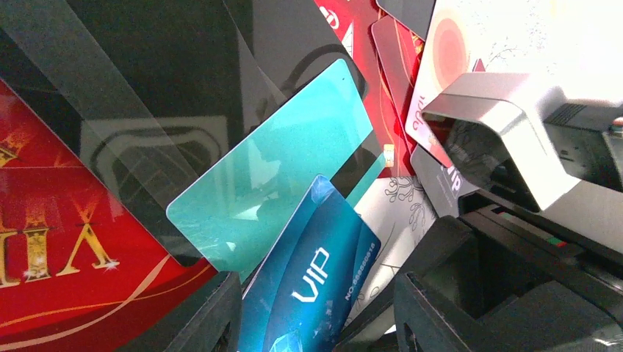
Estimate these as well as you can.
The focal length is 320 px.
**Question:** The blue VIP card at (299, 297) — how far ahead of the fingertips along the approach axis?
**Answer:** About 1.4cm, forward only.

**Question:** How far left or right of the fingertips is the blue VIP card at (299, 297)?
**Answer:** It comes to 0.7cm to the left.

